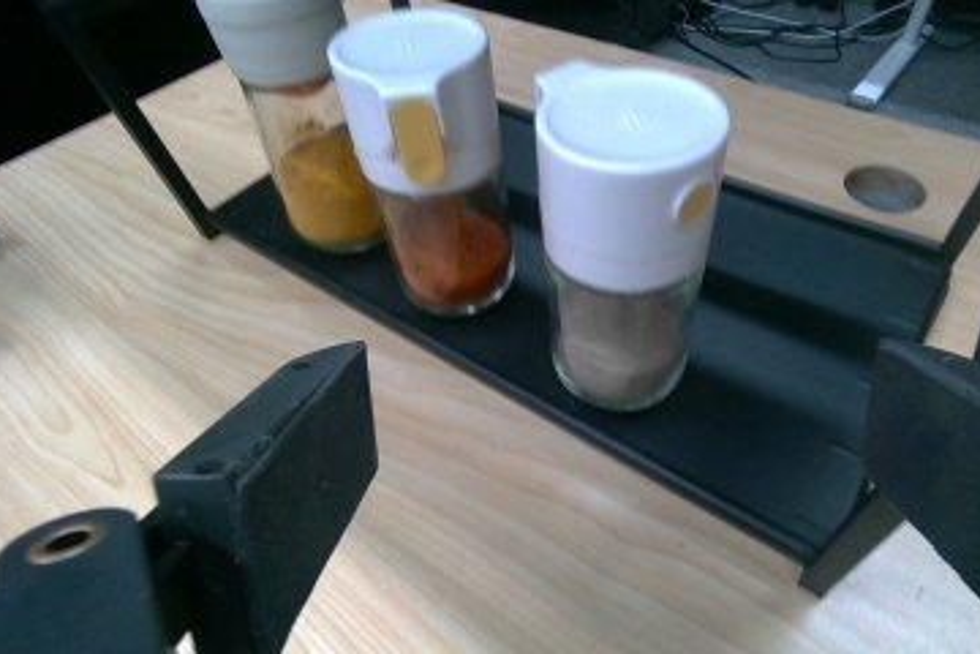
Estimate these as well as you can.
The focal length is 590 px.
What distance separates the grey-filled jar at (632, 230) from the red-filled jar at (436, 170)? Around 82 millimetres.
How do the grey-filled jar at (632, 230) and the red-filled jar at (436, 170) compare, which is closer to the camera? It looks like the grey-filled jar is nearer.
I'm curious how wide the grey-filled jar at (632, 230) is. 56 millimetres or so.
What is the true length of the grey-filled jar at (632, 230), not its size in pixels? About 134 millimetres, I think.
